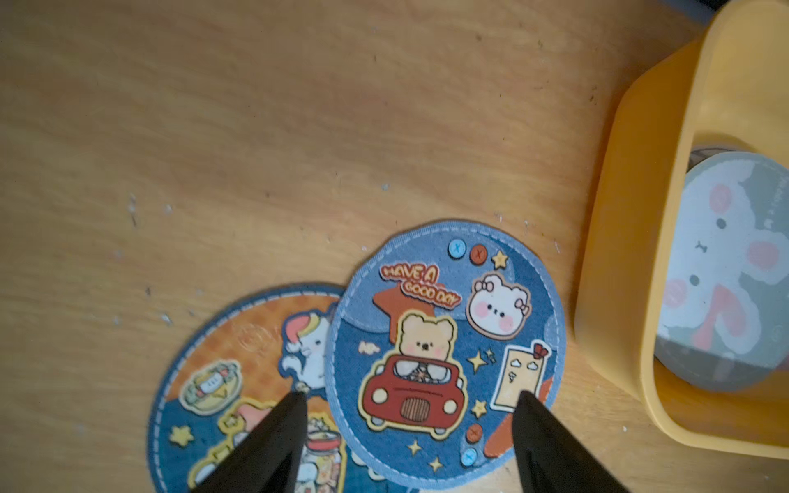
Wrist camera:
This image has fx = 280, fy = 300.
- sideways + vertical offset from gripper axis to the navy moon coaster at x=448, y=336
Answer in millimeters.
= right: 37 and down: 58
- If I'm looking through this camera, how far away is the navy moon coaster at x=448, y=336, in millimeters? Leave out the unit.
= 202
